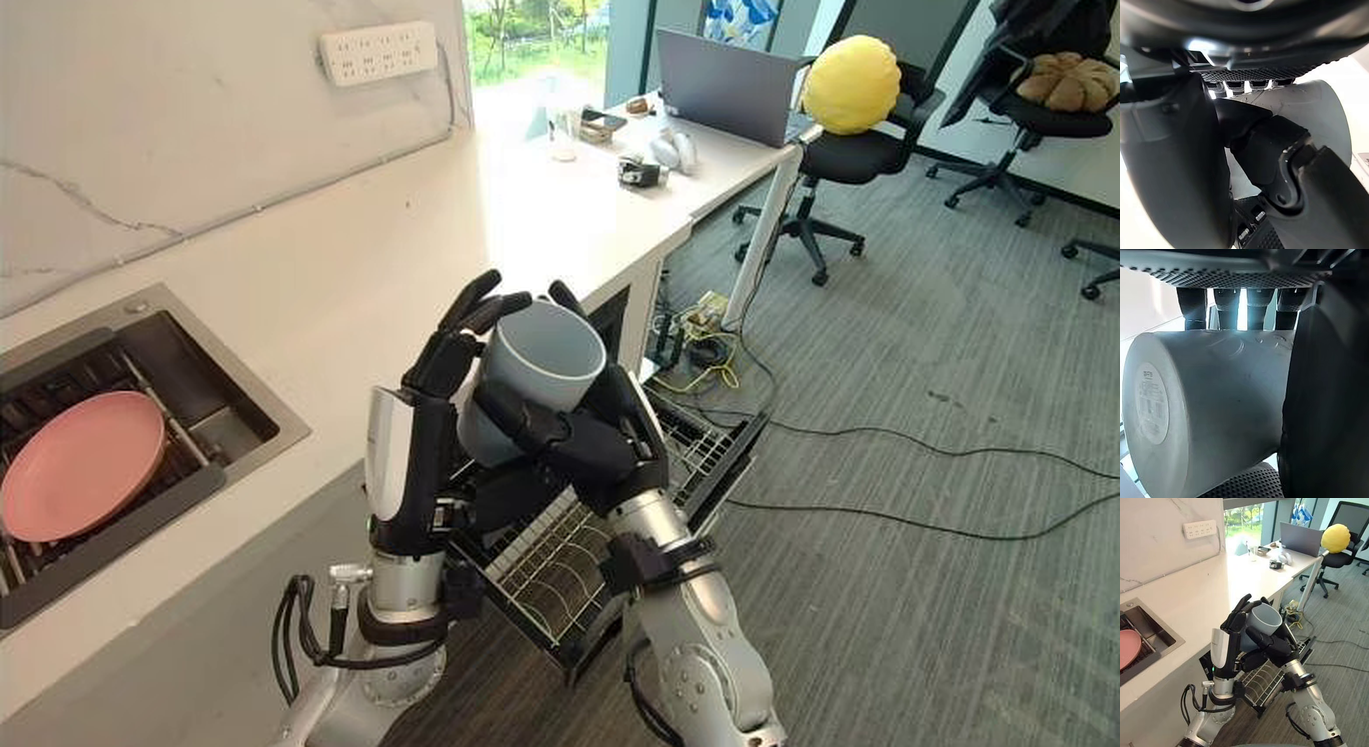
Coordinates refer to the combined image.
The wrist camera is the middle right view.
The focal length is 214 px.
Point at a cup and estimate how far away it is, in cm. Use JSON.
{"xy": [1201, 410], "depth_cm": 7.3}
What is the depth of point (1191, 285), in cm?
8.4
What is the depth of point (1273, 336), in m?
0.11
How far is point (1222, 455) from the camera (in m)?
0.08
